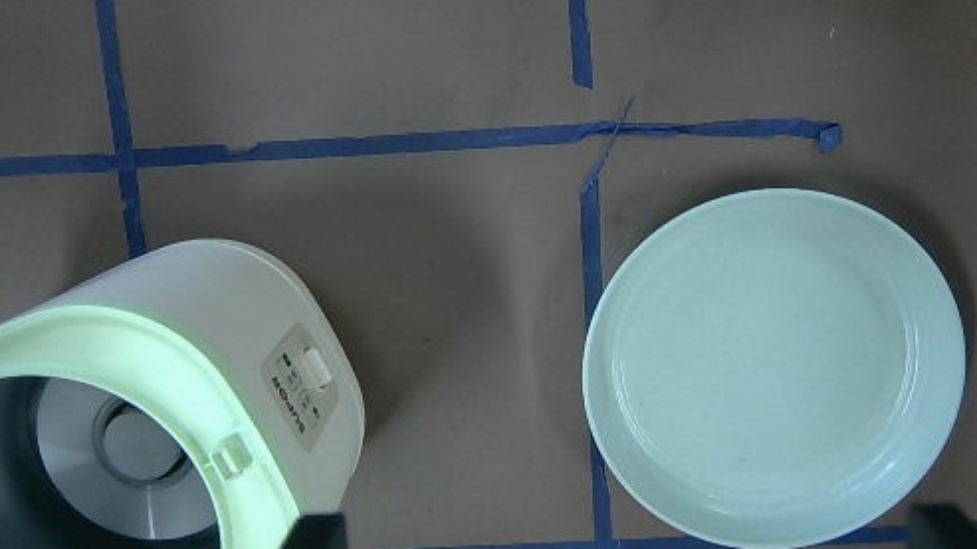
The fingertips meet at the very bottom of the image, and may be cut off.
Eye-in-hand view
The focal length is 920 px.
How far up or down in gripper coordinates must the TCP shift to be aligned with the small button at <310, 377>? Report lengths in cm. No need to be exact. down 5 cm
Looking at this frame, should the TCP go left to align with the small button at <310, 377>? yes
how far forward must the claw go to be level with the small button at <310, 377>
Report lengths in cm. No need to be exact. 26 cm
